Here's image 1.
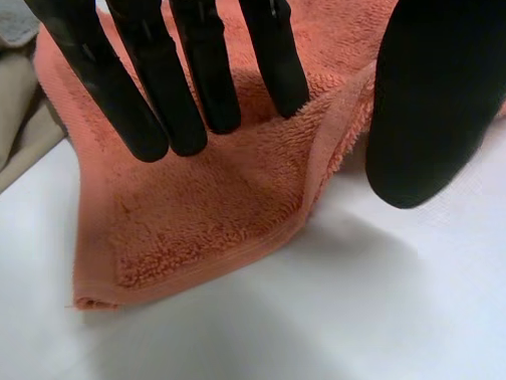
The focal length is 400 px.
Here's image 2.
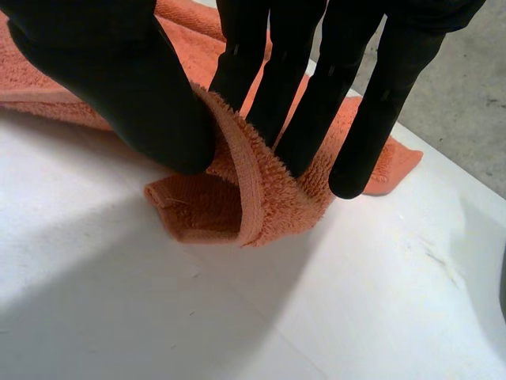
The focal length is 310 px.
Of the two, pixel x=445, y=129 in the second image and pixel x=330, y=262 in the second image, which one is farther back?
pixel x=445, y=129 in the second image
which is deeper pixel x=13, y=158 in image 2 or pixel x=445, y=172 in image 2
pixel x=445, y=172 in image 2
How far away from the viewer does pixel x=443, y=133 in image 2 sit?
~54.3cm
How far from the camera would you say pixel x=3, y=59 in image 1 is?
~24.9cm
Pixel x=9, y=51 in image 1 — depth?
~25.6cm
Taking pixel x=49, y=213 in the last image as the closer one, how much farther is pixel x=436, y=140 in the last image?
~43.0cm
